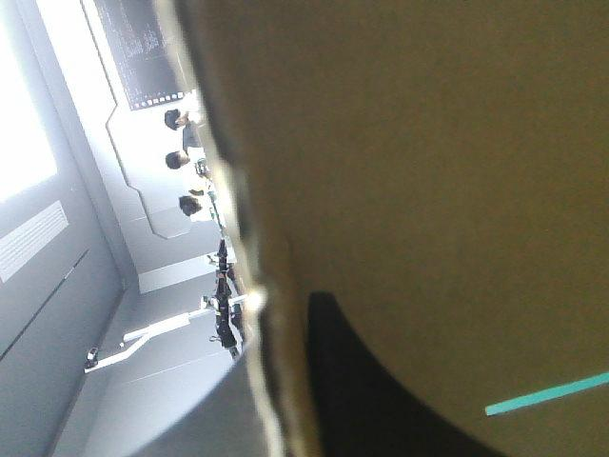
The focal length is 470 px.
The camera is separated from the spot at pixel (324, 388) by 8 centimetres.
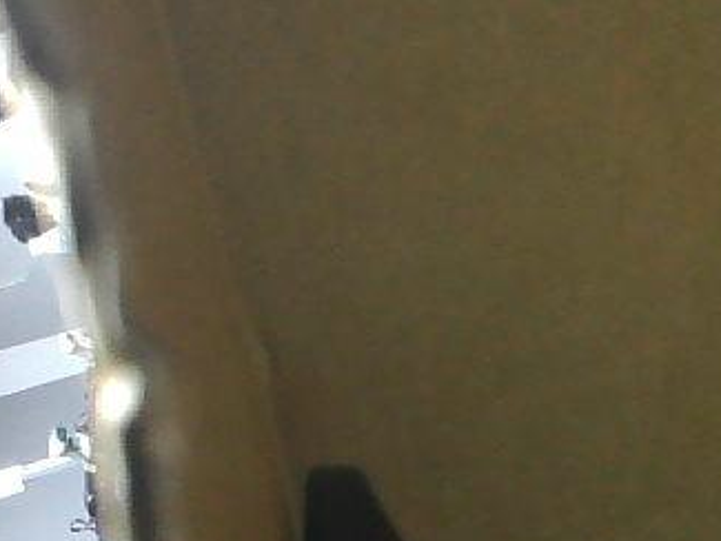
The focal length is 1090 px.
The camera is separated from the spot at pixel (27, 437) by 315 centimetres.
